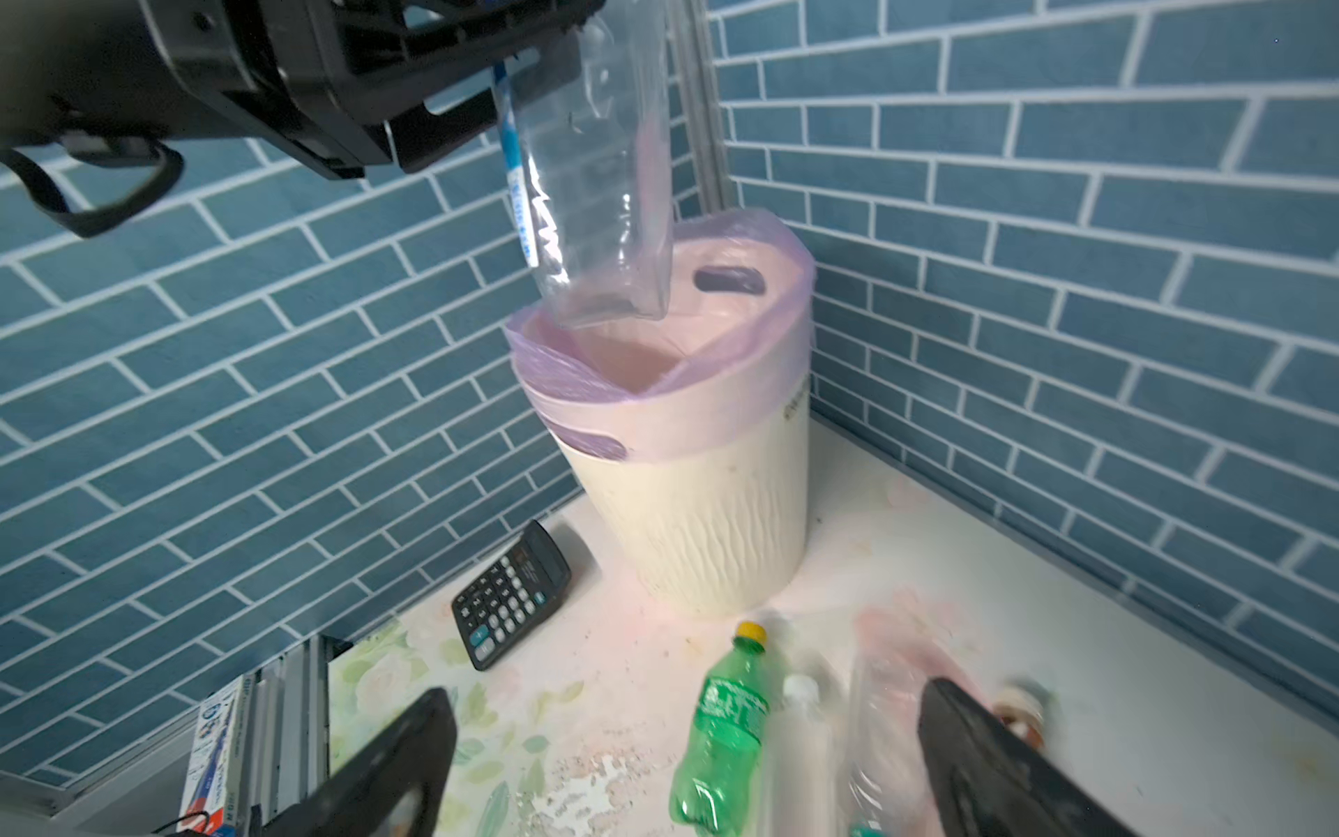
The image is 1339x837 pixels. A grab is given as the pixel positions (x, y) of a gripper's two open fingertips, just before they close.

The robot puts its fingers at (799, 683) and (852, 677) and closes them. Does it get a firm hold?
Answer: No

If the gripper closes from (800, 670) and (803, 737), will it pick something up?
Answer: Yes

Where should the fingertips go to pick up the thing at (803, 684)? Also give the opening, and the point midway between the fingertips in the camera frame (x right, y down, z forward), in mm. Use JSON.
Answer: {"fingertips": [[799, 664], [807, 744]], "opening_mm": 65, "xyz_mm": [111, 226, 433]}

